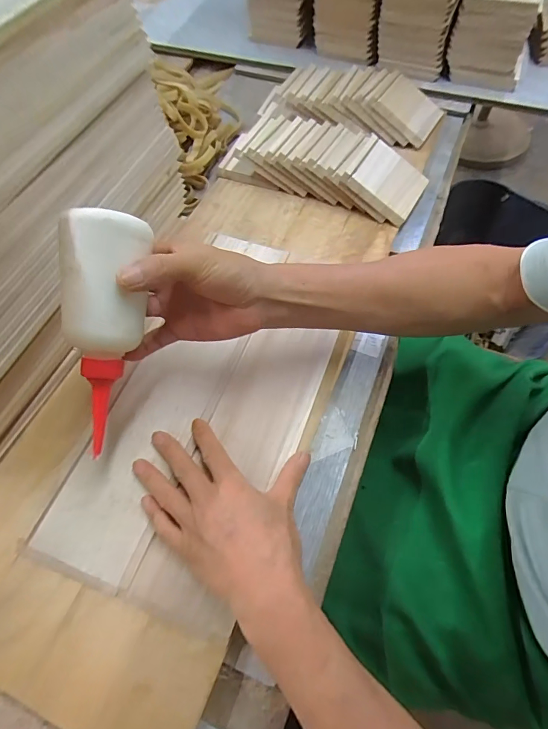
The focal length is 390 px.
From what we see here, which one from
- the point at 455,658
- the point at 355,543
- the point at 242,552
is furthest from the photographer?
the point at 355,543

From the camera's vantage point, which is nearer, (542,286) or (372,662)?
(542,286)

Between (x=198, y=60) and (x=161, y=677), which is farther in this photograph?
(x=198, y=60)

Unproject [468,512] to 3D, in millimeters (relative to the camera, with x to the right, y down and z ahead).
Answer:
(180, 137, 362)

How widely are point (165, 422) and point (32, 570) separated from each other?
0.514 feet

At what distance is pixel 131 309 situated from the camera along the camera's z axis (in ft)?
0.91

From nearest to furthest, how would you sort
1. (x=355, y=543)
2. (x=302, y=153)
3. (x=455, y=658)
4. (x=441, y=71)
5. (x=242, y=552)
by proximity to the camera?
1. (x=242, y=552)
2. (x=455, y=658)
3. (x=355, y=543)
4. (x=302, y=153)
5. (x=441, y=71)

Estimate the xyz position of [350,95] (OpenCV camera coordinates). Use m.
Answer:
(0.109, -0.382, 0.558)

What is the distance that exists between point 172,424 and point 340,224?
0.32 m

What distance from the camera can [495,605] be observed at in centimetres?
32.7

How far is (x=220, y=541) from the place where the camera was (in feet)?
0.91

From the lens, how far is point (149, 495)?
13.00 inches

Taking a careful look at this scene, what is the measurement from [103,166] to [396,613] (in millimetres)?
511

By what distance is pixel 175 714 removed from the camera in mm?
272

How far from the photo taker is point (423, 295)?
1.060ft

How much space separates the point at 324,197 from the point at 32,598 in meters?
0.52

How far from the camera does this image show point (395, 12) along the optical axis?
23.24 inches

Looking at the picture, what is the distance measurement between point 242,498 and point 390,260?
0.750 ft

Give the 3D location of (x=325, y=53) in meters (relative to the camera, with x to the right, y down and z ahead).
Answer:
(0.091, -0.552, 0.697)

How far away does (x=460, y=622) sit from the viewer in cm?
33.2

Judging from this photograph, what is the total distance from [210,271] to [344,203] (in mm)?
303

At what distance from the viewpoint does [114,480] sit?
1.126 feet

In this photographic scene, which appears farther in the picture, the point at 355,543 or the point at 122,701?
the point at 355,543
